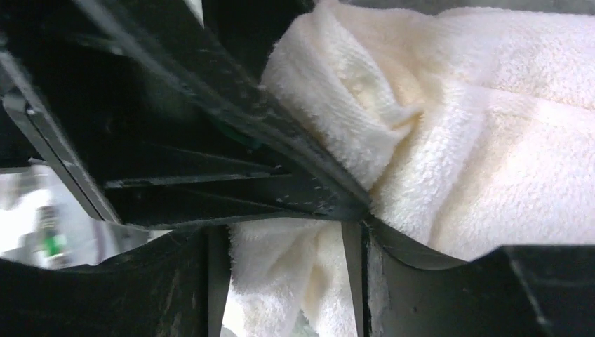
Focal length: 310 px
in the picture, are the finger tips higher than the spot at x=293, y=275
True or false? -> true
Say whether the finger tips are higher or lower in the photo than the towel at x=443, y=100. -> lower
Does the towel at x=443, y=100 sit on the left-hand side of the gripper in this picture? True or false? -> false
